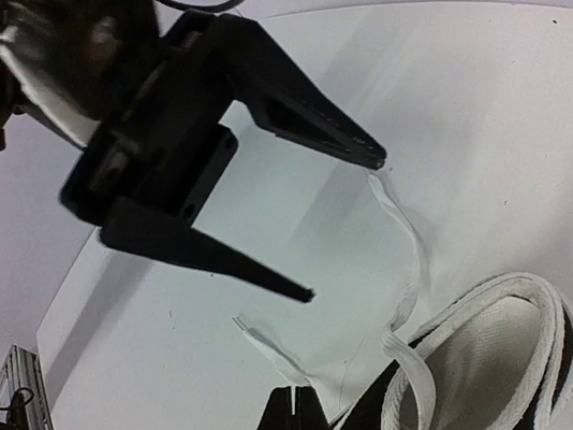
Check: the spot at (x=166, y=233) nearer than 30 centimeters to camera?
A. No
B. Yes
B.
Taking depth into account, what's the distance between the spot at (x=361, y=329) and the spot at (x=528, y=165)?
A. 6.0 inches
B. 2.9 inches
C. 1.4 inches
A.
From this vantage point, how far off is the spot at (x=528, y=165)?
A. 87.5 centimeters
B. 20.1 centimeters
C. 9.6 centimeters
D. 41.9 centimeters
B.
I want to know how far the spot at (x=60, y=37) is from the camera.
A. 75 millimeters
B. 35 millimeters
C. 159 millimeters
A.
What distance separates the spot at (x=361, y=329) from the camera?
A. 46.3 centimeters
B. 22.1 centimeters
B.
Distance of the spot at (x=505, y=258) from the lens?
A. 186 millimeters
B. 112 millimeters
A.
